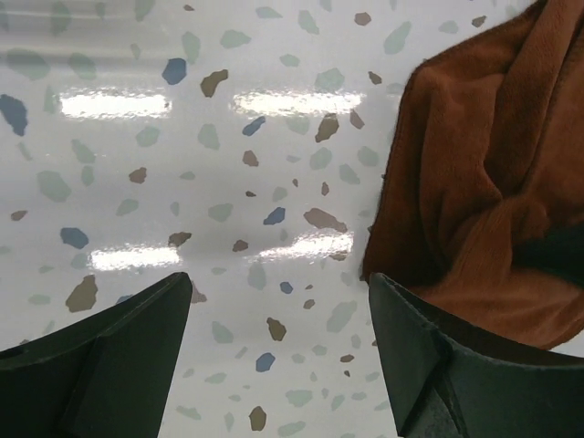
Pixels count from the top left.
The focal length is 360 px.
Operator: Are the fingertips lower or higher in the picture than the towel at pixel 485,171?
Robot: lower
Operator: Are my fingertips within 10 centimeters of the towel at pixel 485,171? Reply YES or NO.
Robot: NO
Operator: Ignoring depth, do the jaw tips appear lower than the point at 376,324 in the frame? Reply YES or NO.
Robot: NO
